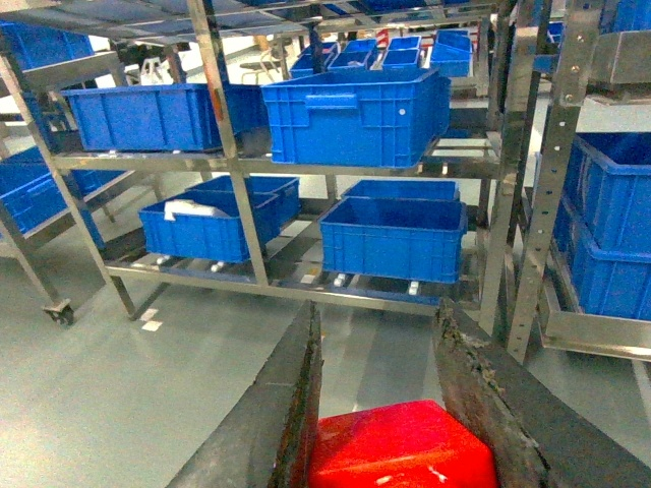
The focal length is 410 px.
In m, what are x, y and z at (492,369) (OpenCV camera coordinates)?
(0.028, 0.020, 0.070)

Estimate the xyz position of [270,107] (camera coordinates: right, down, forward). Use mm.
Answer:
(-132, -315, 876)

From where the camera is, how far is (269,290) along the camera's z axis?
4.194 feet

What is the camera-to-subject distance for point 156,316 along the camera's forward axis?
1.643m

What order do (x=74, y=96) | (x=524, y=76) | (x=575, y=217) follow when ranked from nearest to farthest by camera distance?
1. (x=524, y=76)
2. (x=575, y=217)
3. (x=74, y=96)

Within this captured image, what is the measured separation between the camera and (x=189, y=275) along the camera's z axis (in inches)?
54.32

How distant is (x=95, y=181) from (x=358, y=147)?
146.7 centimetres

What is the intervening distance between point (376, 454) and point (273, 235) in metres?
1.555

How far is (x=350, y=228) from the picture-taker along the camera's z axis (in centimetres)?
122.0

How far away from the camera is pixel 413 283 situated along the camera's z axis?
1222mm

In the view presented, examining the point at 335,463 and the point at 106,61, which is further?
the point at 106,61

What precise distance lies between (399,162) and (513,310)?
559 mm

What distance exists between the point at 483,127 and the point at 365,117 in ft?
2.801

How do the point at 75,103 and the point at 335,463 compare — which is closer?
the point at 335,463

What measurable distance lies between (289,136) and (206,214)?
613 mm

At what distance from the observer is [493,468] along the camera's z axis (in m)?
0.073

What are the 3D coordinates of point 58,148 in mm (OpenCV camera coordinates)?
(-865, -333, 1287)

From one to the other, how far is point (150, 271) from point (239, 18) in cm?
88.2

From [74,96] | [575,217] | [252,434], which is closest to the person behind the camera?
[252,434]

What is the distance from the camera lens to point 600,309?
0.920 meters

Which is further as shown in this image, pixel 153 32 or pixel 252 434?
pixel 153 32

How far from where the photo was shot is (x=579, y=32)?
719 mm

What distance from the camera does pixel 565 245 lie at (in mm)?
1134
